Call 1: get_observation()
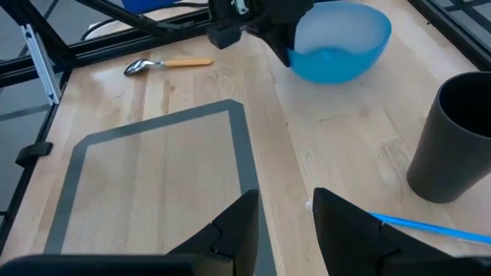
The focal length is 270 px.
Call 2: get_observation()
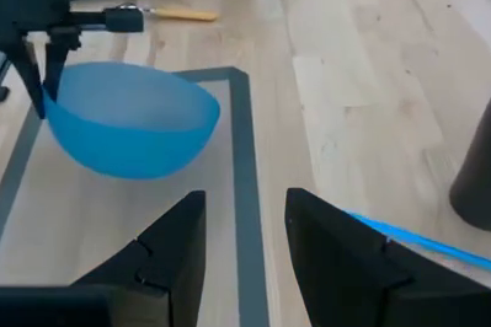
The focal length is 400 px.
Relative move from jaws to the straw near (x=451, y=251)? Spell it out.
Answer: right by twenty centimetres; down by fifteen centimetres; forward by nineteen centimetres
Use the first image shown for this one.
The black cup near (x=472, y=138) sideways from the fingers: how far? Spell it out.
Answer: right by fifteen centimetres
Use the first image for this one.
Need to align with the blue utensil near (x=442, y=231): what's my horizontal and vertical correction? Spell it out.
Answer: right by eighteen centimetres; down by twelve centimetres
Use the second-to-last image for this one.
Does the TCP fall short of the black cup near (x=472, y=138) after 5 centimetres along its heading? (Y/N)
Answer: Y
